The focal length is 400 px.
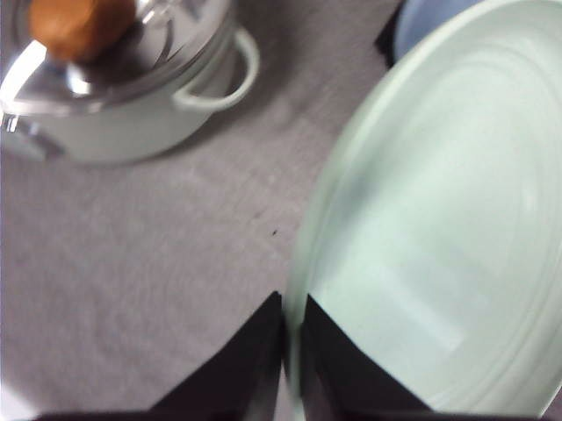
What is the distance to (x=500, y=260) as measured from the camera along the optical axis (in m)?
0.183

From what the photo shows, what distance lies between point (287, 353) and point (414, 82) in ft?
0.293

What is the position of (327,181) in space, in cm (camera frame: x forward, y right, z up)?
(9.5, 0.9, 0.7)

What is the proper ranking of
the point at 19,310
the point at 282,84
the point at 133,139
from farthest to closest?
the point at 282,84, the point at 19,310, the point at 133,139

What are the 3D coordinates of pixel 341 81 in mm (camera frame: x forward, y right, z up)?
(436, 57, 141)

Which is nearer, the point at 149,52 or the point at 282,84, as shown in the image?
the point at 149,52

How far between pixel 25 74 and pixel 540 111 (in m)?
0.380

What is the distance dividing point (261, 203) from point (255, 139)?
0.220 ft

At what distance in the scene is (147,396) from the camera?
35.2 cm

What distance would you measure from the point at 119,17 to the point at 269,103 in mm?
155

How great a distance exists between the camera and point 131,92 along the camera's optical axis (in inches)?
10.09

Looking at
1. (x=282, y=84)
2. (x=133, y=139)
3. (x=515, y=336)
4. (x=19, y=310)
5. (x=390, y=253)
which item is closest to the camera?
(x=390, y=253)

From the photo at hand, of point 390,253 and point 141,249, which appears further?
point 141,249

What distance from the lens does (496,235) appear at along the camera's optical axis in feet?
0.583

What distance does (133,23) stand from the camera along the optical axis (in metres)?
0.356

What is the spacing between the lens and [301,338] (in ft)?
0.326

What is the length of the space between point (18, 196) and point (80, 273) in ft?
0.291

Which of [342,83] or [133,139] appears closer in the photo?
[133,139]

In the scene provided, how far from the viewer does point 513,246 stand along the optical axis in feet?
0.603

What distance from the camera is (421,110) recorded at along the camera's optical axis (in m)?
0.134

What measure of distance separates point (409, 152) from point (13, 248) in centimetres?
35.7

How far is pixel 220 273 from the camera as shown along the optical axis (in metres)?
0.377

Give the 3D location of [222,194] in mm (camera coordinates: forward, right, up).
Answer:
(389, -65, 15)
